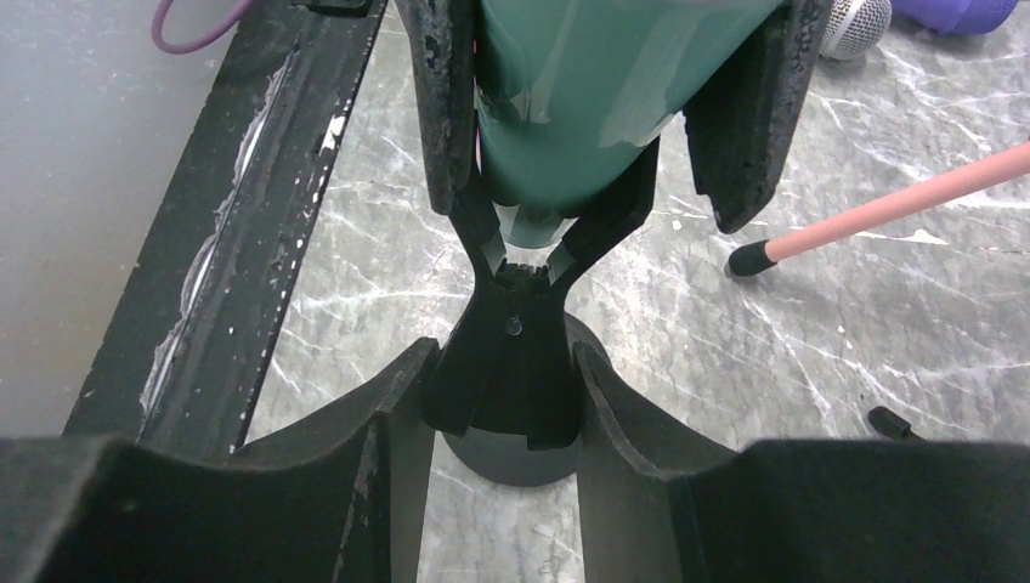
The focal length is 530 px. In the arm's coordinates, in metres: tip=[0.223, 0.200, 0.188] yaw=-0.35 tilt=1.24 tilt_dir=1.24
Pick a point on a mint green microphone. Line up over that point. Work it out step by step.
Mint green microphone: pixel (592, 66)
Spot straight below the gripper: (504, 355)
Error right in the image: about 0.020 m
Error up in the image: about 0.013 m
Image right, in the arm's axes = (cos(yaw), sin(yaw)) = (cos(-0.35), sin(-0.35)) = (0.939, -0.343)
Image up, in the arm's axes = (-sin(yaw), cos(yaw)) = (0.343, 0.939)
Move = error right * image right + error up * image up = 0.020 * (0.939, -0.343) + 0.013 * (0.343, 0.939) = (0.023, 0.005) m
Goal = tip + move = (0.223, 0.200) + (0.023, 0.005) = (0.246, 0.205) m
Distance to move = sqrt(0.023^2 + 0.005^2) = 0.024 m
Already lined up (within 0.02 m)? 0.024 >= 0.02, so no
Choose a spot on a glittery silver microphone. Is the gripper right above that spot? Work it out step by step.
Glittery silver microphone: pixel (860, 33)
Spot straight below the gripper: (504, 355)
Error right in the image: about 0.232 m
Error up in the image: about 0.262 m
Image right, in the arm's axes = (cos(yaw), sin(yaw)) = (cos(-0.35), sin(-0.35)) = (0.939, -0.343)
Image up, in the arm's axes = (-sin(yaw), cos(yaw)) = (0.343, 0.939)
Move = error right * image right + error up * image up = 0.232 * (0.939, -0.343) + 0.262 * (0.343, 0.939) = (0.308, 0.166) m
Goal = tip + move = (0.223, 0.200) + (0.308, 0.166) = (0.531, 0.366) m
Distance to move = sqrt(0.308^2 + 0.166^2) = 0.350 m
Lined up (within 0.02 m)? 0.350 >= 0.02, so no
